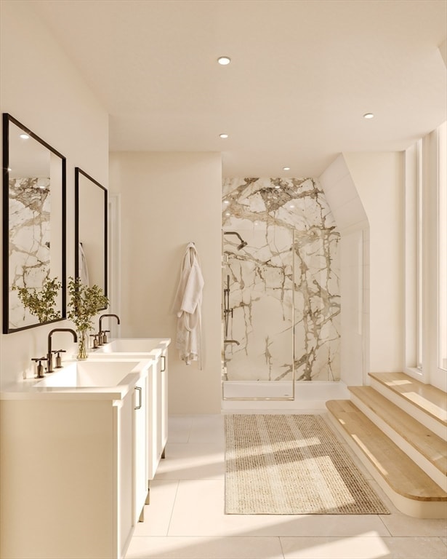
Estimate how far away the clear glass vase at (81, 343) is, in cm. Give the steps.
Edge pixels: (82, 331), (82, 360)
True span ≈ 16.3 cm
Apparent span = 360 - 331 = 29 px
Focal length ≈ 470 px
Distance from the camera = focal length × true span / apparent span = 470 × 16.3 / 29 = 264.2 cm
